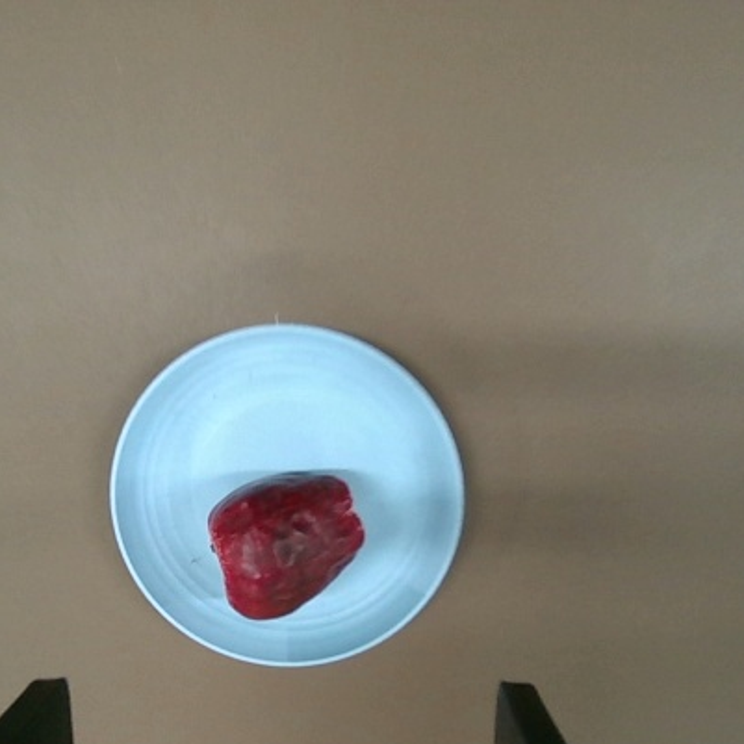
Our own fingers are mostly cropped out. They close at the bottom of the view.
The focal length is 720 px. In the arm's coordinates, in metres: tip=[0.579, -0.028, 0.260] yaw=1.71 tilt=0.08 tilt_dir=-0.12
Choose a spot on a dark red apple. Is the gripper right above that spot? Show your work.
Dark red apple: pixel (288, 529)
Spot straight below the gripper: (317, 504)
Error right in the picture ~ -0.015 m
Error up in the picture ~ -0.011 m
Picture right, in the arm's axes = (cos(yaw), sin(yaw)) = (cos(1.71), sin(1.71)) = (-0.139, 0.990)
Picture up, in the arm's axes = (-sin(yaw), cos(yaw)) = (-0.990, -0.139)
Move = error right * picture right + error up * picture up = -0.015 * (-0.139, 0.990) + (-0.011) * (-0.990, -0.139) = (0.013, -0.013) m
Goal = tip + move = (0.579, -0.028) + (0.013, -0.013) = (0.592, -0.041) m
Distance to move = sqrt(0.013**2 + (-0.013)**2) = 0.018 m
Lined up (within 0.02 m)? 0.018 < 0.02, so yes
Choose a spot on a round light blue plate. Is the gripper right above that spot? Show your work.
Round light blue plate: pixel (268, 399)
Spot straight below the gripper: (317, 504)
Error right in the picture ~ -0.029 m
Error up in the picture ~ 0.051 m
Picture right, in the arm's axes = (cos(yaw), sin(yaw)) = (cos(1.71), sin(1.71)) = (-0.139, 0.990)
Picture up, in the arm's axes = (-sin(yaw), cos(yaw)) = (-0.990, -0.139)
Move = error right * picture right + error up * picture up = -0.029 * (-0.139, 0.990) + 0.051 * (-0.990, -0.139) = (-0.046, -0.036) m
Goal = tip + move = (0.579, -0.028) + (-0.046, -0.036) = (0.533, -0.064) m
Distance to move = sqrt((-0.046)**2 + (-0.036)**2) = 0.058 m
Lined up (within 0.02 m)? 0.058 >= 0.02, so no
